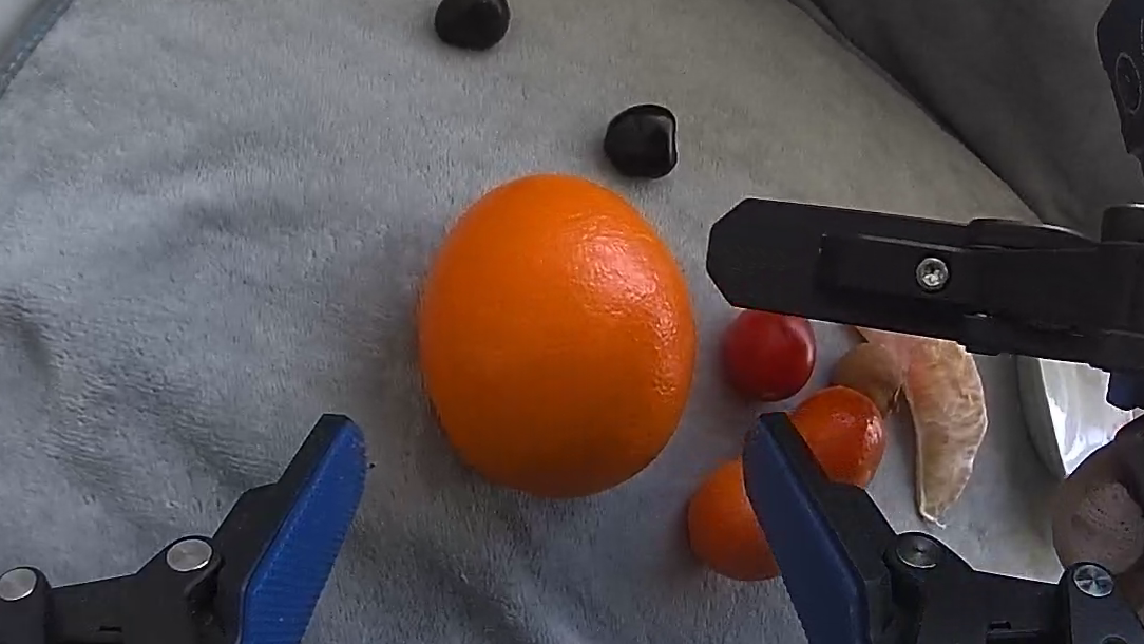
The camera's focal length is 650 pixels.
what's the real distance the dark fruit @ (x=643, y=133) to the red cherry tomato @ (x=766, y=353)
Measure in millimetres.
77mm
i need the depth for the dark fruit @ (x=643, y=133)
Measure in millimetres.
197mm
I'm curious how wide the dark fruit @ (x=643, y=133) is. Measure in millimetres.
23mm
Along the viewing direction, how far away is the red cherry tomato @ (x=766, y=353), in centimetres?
18.5cm
